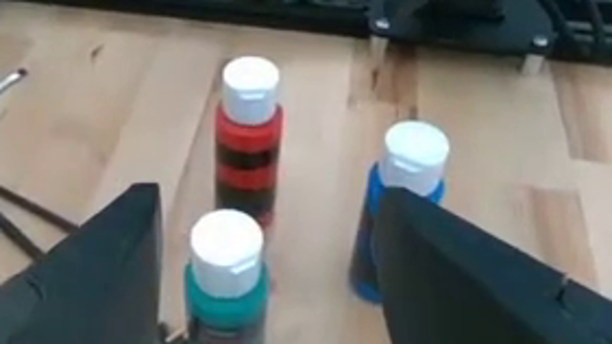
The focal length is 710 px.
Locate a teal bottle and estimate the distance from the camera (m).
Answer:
(223, 297), 0.271 m

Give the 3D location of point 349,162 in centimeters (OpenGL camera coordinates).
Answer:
(2.5, 0.6, -44.1)

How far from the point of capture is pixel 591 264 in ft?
1.32

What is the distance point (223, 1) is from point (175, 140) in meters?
0.14

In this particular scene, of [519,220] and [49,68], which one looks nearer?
[519,220]

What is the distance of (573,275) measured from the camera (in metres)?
0.40

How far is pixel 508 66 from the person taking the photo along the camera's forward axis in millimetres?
522

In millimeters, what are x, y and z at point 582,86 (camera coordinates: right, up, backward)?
(189, 60, -514)

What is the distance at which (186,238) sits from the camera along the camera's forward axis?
1.272 feet

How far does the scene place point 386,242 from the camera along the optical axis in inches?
4.07

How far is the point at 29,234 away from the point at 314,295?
0.16 m

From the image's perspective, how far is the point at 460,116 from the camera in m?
0.48

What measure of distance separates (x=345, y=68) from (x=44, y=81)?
21.1cm

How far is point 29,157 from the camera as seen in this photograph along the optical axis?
0.42m

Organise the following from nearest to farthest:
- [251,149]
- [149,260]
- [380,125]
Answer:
[149,260]
[251,149]
[380,125]

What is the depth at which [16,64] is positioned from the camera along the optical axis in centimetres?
47.9

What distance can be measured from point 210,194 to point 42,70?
16.9 cm

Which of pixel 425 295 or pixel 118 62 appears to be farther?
pixel 118 62
